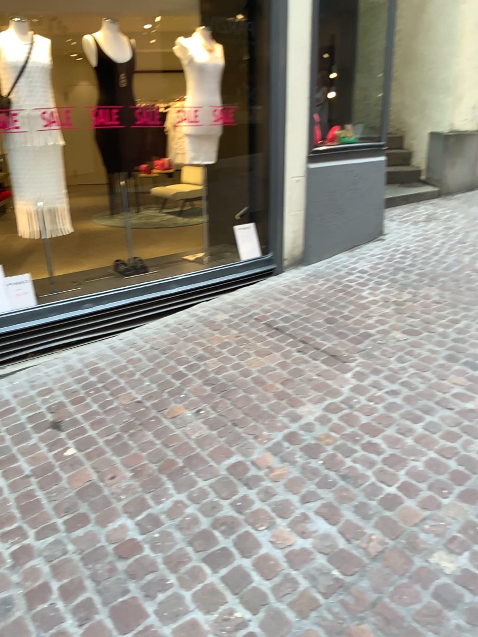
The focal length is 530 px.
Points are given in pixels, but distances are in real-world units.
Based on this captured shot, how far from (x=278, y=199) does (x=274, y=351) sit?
1.64m

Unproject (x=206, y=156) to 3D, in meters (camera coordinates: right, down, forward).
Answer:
(-0.25, -1.24, 4.23)

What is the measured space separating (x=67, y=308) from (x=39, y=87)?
138 cm

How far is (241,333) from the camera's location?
11.5 feet

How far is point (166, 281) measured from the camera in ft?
13.3

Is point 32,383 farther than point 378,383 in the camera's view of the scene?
Yes

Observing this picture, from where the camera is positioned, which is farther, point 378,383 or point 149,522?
point 378,383

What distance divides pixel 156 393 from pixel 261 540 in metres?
1.18

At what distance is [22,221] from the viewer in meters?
3.42

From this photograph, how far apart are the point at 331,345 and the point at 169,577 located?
1.80 m

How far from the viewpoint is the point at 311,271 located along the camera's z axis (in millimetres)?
4488

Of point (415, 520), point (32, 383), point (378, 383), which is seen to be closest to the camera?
point (415, 520)

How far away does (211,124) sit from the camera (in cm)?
403

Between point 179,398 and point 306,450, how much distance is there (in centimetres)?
80

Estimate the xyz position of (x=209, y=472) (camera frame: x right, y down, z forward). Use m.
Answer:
(-0.13, 0.71, 2.31)

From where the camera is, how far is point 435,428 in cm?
246

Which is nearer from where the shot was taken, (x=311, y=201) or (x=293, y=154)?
(x=293, y=154)

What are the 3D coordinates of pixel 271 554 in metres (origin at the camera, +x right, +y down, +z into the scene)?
(0.12, 0.87, 1.89)

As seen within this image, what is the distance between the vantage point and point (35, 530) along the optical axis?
6.81 feet

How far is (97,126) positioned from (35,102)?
1.42 ft

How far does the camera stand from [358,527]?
77.6 inches

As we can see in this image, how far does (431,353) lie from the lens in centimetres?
310

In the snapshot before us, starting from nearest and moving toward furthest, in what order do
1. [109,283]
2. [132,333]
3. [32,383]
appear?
[32,383], [132,333], [109,283]
